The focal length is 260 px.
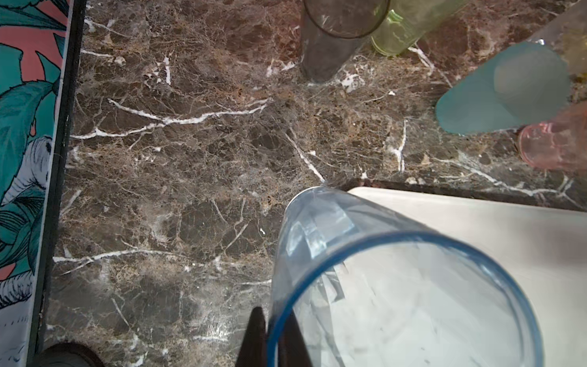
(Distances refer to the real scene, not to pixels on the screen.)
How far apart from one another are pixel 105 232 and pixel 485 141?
21.87 inches

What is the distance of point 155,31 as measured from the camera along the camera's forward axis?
14.44 inches

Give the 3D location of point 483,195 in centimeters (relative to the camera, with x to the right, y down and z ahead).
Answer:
(26.7, 1.4, 40.5)

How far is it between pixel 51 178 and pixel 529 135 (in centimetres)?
70.9

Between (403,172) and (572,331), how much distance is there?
0.30 metres

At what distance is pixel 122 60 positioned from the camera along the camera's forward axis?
0.36 metres

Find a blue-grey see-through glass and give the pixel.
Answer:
(392,309)

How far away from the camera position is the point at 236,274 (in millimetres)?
370

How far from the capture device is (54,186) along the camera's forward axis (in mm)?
392

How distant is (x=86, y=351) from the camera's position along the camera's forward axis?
1.128ft

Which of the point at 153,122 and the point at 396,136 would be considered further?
the point at 396,136

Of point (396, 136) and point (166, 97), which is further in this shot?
point (396, 136)

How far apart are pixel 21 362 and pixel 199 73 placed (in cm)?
48.6

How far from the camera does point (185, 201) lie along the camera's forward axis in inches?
14.39

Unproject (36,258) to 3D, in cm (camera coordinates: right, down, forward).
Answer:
(-40.2, 10.9, 38.6)

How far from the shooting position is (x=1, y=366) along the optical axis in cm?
35.0

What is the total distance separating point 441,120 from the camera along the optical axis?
1.293 feet
